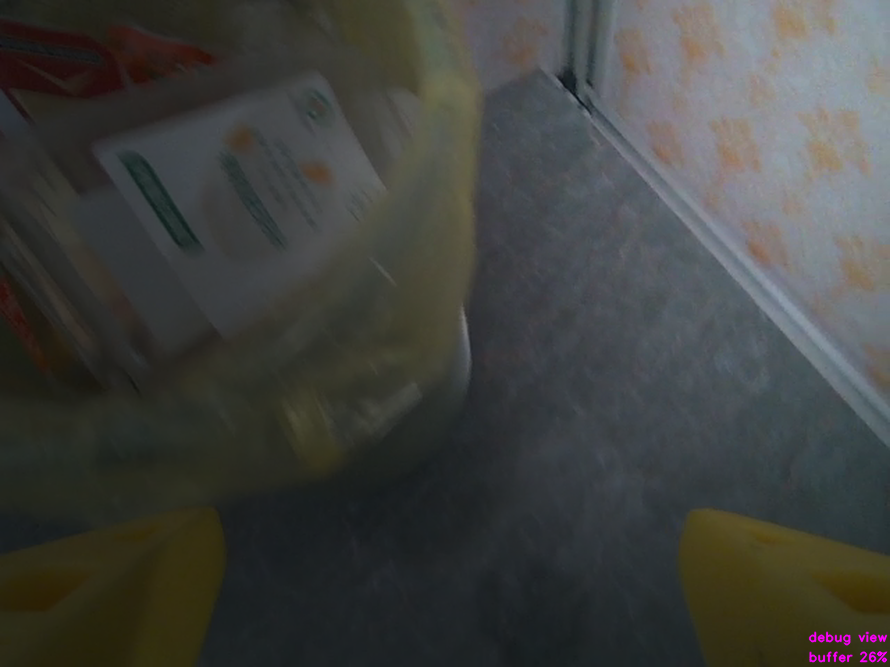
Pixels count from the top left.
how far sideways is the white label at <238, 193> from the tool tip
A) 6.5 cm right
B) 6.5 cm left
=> B
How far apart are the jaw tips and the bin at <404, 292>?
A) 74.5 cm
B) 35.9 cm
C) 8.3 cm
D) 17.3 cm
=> C
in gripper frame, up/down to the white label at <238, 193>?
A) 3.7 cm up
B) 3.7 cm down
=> A
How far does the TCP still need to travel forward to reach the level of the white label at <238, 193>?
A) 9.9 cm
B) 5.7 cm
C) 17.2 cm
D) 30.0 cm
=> A
